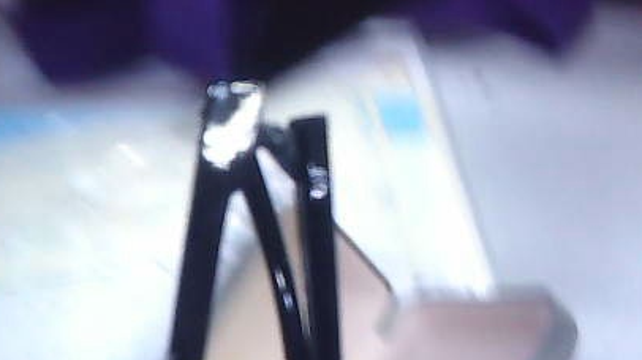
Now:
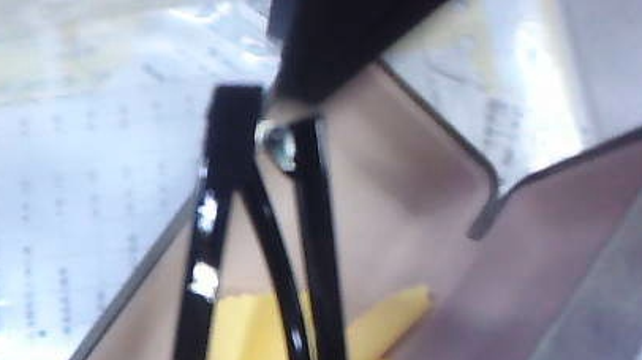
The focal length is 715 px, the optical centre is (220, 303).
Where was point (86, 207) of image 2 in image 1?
out of view
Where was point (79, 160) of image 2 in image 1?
[99, 331]
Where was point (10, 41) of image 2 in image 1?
[45, 242]
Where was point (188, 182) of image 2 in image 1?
hidden
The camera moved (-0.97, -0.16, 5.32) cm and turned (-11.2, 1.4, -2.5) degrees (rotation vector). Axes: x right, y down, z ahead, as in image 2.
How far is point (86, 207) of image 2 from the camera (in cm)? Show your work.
Same point in image 1: out of view, so can't triangulate
Depth by eye ~ 21.4 cm
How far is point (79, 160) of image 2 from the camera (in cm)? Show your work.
Same point in image 1: (99, 331)
Lens distortion: small
With the camera's turn undone = (99, 331) rotated by (11.2, -1.4, 2.5) degrees = (81, 184)
Parallax in y = 184 - 160 = 24 px
Pixels from centre = 184 - 303 = -119 px
Depth = (focal length * move down - pixels from centre * move ahead) / parallax = (715 * (-0.16) - (-119) * 5.32) / 24 = (-114.4 - (-633.08)) / 24 = 518.68 / 24 = 21.6 cm
